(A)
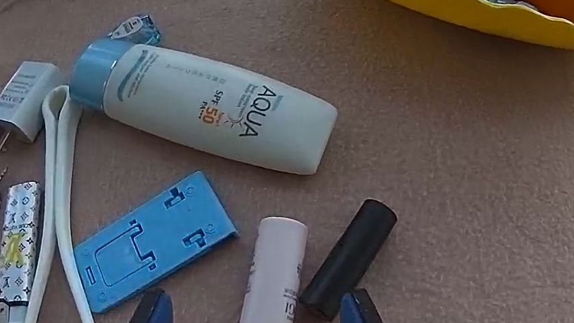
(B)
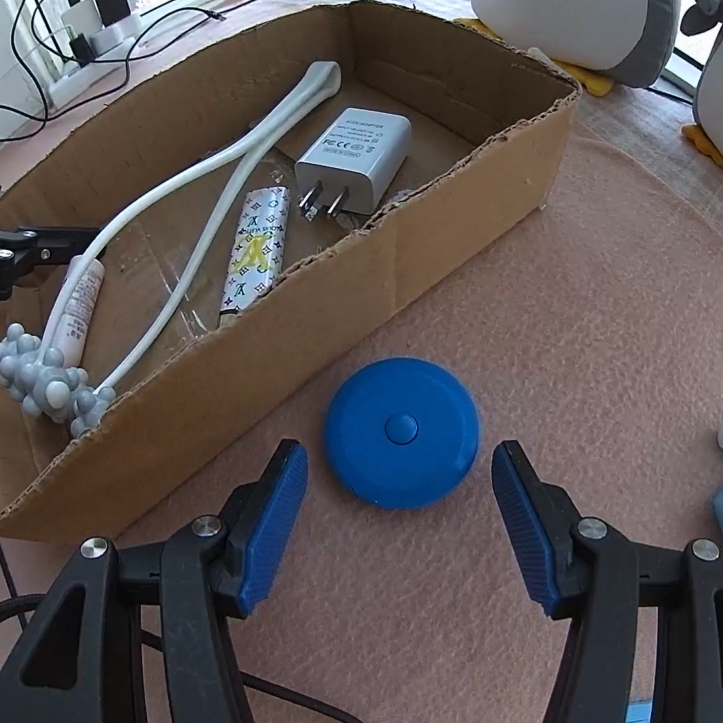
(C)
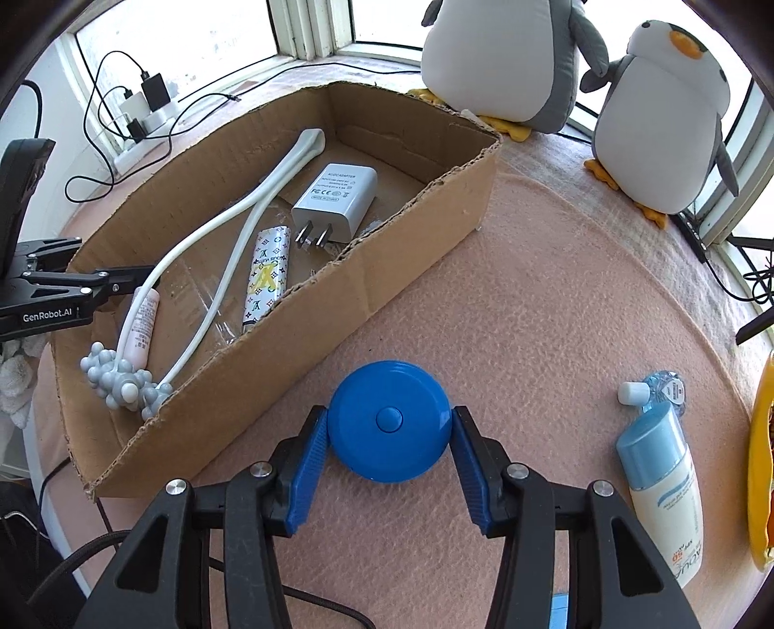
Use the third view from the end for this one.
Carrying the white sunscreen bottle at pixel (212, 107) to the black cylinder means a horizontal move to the right in the frame.
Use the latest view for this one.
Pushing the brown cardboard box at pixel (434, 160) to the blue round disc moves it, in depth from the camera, closer
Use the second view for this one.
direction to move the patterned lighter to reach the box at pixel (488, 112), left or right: right
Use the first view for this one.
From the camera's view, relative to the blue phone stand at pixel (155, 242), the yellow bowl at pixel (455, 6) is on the right.
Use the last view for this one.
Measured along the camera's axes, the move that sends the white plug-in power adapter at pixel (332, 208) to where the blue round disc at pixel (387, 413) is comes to 2.9 centimetres right, 9.5 centimetres down and 3.4 centimetres back.
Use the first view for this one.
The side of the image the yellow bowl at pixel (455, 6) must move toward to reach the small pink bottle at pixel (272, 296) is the left.
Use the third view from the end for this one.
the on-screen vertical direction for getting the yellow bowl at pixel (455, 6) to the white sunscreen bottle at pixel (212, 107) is down
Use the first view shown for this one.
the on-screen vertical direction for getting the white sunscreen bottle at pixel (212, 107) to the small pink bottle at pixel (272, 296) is down
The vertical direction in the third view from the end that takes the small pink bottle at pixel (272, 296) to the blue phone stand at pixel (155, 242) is up.
